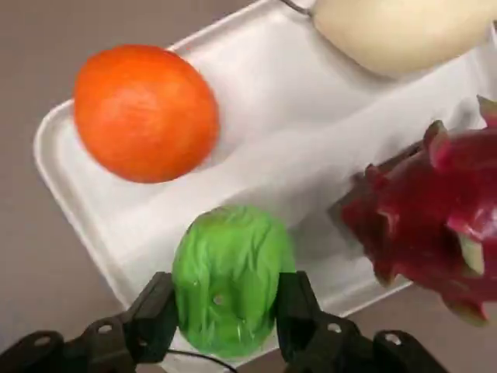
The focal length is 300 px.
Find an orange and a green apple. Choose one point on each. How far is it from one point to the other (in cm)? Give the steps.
Orange: at (146, 113), depth: about 13.4 cm
Green apple: at (230, 277), depth: about 12.0 cm
Difference in the image plane: about 7.9 cm
Depth difference = 13.4 - 12.0 = 1.4 cm
Total distance = sqrt(difference in the image plane^2 + depth difference^2) = sqrt(7.9^2 + 1.4^2) = 8.0 cm
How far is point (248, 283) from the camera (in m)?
0.118
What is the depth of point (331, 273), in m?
0.224
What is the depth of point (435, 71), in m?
0.206
